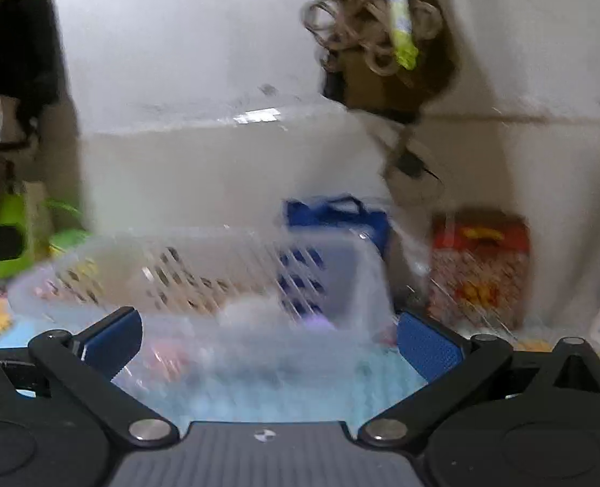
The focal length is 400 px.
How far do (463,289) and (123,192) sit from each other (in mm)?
987

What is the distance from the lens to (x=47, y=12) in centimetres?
92.0

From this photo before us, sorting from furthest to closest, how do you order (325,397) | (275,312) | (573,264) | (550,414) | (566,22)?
(573,264) → (566,22) → (275,312) → (325,397) → (550,414)

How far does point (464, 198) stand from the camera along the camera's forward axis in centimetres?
94.7

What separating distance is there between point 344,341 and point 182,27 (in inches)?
40.01

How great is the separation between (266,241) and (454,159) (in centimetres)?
70.4

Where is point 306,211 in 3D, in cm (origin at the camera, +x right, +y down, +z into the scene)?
(1.6, -7.8, 97.2)

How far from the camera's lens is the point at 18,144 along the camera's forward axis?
101.0 centimetres

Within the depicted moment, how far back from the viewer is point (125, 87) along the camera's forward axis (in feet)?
3.323

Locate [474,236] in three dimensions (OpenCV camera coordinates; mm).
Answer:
(433, -11, 932)

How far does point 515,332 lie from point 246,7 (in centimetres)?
113.1

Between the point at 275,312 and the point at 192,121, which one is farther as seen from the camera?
the point at 192,121

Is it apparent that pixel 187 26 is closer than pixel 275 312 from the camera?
No

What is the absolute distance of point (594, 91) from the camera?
0.794 metres

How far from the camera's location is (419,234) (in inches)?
39.27

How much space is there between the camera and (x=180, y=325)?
22.0cm

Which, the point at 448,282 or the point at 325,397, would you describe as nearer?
the point at 325,397

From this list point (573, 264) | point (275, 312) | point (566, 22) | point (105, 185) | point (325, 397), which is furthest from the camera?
point (105, 185)

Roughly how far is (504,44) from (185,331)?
98.7 centimetres

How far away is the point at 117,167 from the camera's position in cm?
108.4

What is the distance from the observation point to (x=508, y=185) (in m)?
0.918

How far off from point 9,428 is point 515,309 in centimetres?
112.6

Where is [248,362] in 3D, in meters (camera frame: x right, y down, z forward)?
(-0.031, 0.072, 0.236)
